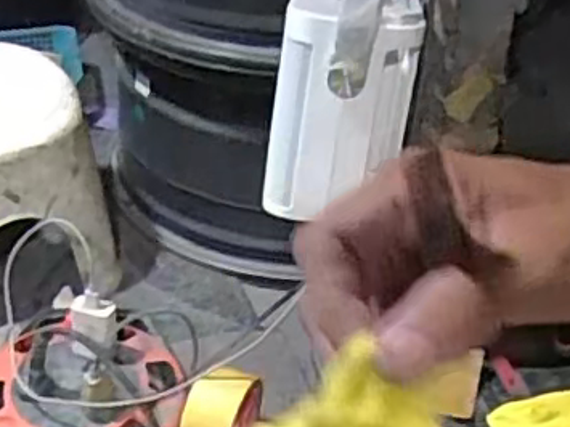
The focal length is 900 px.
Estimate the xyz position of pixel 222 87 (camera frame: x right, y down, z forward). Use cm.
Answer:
(-6.7, -13.5, 95.9)

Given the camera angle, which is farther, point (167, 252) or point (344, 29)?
point (167, 252)

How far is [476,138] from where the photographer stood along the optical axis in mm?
732

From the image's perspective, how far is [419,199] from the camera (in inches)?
11.63

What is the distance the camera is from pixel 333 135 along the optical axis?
64.5 centimetres

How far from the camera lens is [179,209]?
109.2 cm

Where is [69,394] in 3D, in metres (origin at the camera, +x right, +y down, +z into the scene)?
(-0.197, 0.165, 0.812)

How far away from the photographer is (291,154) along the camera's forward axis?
660 millimetres

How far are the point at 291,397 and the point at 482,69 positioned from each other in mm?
390

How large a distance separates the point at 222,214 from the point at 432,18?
46.7 centimetres

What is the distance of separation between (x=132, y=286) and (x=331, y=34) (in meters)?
0.539

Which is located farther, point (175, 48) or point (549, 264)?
point (175, 48)

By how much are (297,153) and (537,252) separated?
0.383 m

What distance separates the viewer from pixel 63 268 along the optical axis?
3.417ft

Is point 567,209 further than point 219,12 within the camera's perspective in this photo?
No

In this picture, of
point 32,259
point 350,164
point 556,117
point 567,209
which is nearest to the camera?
point 567,209

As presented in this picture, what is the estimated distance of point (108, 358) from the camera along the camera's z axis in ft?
2.783

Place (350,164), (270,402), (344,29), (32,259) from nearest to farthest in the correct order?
(344,29) → (350,164) → (270,402) → (32,259)

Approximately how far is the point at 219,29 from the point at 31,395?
40.6cm

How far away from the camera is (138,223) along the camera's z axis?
1143mm

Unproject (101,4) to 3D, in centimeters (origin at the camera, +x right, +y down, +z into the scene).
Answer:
(-21.0, -24.0, 101.9)

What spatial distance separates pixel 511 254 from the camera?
28.3cm

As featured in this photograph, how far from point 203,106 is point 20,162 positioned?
0.685ft
